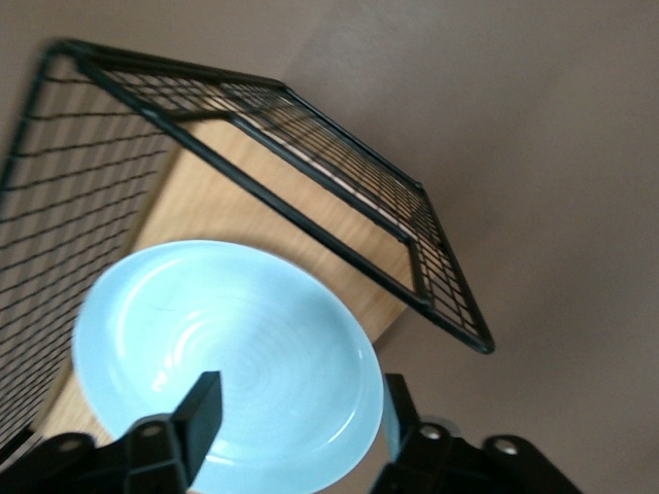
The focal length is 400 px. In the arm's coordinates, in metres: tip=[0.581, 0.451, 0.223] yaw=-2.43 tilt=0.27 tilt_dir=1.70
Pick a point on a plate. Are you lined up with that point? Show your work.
Plate: at (188, 308)
Where the gripper would land: (325, 328)
Gap right in the picture ~ -0.077 m
Gap up in the picture ~ 0.007 m
Picture right, in the arm's axes = (cos(yaw), sin(yaw)) = (cos(-2.43), sin(-2.43)) = (-0.757, -0.653)
Picture up, in the arm's axes = (-sin(yaw), cos(yaw)) = (0.653, -0.757)
Move = gap right * picture right + gap up * picture up = -0.077 * (-0.757, -0.653) + 0.007 * (0.653, -0.757) = (0.063, 0.045) m
New position = tip + move = (0.581, 0.451) + (0.063, 0.045) = (0.644, 0.496) m
Length of the move = sqrt(0.063**2 + 0.045**2) = 0.077 m
Lined up (within 0.02 m)? 0.077 >= 0.02, so no
